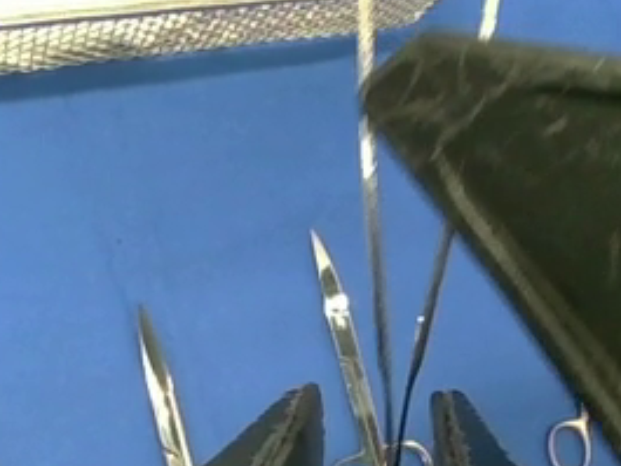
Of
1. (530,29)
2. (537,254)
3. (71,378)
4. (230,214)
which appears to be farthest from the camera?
(530,29)

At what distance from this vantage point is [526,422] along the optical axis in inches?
17.72

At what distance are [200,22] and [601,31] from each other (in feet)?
0.81

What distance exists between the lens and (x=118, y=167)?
419 mm

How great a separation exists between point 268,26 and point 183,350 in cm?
15.2

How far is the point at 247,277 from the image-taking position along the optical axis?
0.42 metres

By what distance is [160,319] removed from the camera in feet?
1.34

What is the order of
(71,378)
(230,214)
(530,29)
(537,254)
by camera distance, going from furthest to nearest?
1. (530,29)
2. (230,214)
3. (71,378)
4. (537,254)

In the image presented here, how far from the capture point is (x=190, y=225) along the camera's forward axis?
422 millimetres

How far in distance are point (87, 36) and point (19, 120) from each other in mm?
49

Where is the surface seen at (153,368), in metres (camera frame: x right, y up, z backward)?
(-0.066, -0.059, -0.400)

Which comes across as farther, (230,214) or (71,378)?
(230,214)

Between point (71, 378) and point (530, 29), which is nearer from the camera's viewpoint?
point (71, 378)

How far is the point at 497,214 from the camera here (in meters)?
0.10

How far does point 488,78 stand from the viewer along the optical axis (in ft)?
0.33

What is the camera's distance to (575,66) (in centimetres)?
9.7

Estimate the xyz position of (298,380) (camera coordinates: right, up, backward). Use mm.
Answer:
(-5, -67, -419)

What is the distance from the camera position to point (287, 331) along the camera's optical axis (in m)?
0.42

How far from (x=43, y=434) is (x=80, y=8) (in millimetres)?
169

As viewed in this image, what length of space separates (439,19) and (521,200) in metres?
0.41

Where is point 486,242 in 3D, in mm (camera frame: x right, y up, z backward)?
(20, -1, -104)

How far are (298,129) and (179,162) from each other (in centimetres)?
6.1
